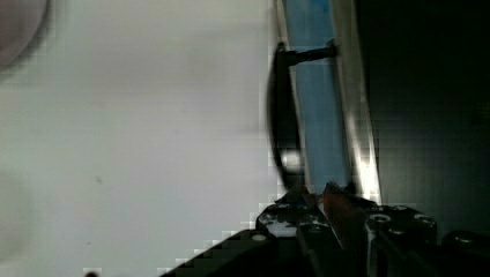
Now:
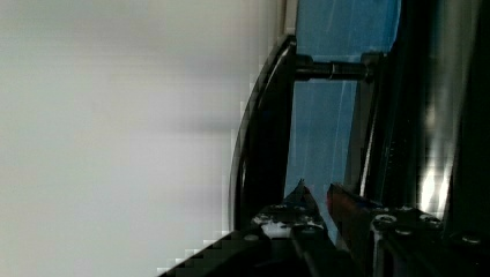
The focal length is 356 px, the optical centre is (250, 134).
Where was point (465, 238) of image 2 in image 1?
on the gripper
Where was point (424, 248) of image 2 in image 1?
on the gripper
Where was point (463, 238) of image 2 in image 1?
on the gripper
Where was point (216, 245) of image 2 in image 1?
on the gripper
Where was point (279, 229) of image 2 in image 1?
on the gripper
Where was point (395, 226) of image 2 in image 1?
on the gripper
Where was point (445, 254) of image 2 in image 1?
on the gripper
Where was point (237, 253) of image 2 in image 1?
on the gripper
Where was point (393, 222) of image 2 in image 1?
on the gripper
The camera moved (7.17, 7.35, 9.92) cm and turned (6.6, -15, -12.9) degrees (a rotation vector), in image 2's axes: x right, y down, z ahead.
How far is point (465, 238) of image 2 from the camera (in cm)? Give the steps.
Match in image 1: it moves with the camera, so can't triangulate
Estimated depth ≈ 10.7 cm
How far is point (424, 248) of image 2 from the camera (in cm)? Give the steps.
Match in image 1: it moves with the camera, so can't triangulate
Estimated depth ≈ 10.1 cm
